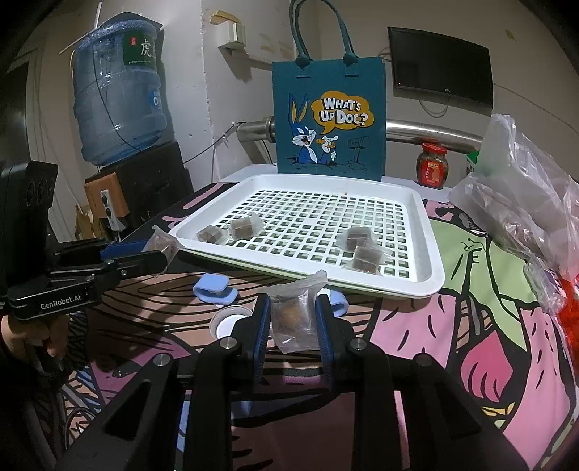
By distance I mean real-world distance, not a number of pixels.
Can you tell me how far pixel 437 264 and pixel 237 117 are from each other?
0.655 metres

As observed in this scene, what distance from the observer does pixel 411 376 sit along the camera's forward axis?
60 mm

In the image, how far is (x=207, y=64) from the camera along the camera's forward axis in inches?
16.29

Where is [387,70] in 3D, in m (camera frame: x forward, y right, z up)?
(1.063, 0.654, 1.174)

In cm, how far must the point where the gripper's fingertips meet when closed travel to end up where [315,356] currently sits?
5.9

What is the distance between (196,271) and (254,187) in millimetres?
227

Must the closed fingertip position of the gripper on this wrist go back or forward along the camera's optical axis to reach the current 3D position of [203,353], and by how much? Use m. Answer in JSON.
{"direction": "back", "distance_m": 0.062}

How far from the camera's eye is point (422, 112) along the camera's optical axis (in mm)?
1138

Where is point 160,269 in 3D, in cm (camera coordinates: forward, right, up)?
(15.7, -10.6, -2.1)

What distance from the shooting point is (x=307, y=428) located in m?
0.106

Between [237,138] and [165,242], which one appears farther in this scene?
[237,138]

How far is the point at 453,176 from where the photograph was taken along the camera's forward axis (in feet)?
4.044

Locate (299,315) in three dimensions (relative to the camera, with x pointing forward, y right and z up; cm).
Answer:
(12.3, 0.5, -4.1)

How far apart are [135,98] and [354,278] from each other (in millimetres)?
571

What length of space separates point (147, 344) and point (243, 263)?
12.6 cm

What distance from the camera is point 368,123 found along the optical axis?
0.402 meters

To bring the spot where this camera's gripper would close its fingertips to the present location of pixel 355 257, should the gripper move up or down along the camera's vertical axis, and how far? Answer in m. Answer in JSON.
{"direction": "up", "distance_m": 0.023}

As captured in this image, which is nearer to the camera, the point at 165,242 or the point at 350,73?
the point at 165,242

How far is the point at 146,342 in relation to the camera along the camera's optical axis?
163mm

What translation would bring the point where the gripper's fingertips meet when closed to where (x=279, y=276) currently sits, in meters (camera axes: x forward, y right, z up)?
(0.099, -0.013, 0.002)

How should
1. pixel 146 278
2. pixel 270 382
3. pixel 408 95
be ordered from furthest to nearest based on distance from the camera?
pixel 408 95, pixel 146 278, pixel 270 382

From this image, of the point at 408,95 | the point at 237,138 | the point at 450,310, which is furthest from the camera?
the point at 408,95

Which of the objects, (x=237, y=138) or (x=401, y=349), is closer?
(x=401, y=349)

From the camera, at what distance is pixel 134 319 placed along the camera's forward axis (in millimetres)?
185

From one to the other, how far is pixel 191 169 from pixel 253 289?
541 millimetres

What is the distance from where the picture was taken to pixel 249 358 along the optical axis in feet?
0.231

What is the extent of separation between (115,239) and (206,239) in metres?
0.472
